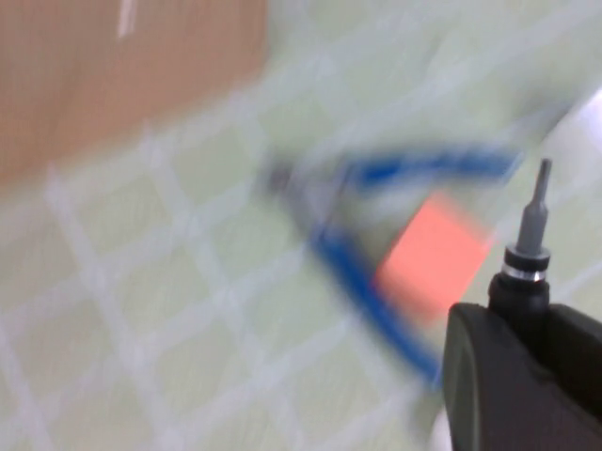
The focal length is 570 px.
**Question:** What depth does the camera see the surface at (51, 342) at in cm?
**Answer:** 28.3

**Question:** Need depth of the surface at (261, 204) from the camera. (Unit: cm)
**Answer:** 30.8

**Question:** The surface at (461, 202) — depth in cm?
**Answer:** 31.4

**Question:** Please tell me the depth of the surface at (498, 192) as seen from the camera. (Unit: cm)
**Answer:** 31.7

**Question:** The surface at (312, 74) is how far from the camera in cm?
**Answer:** 32.7

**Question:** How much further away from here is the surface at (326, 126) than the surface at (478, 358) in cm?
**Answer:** 23.2

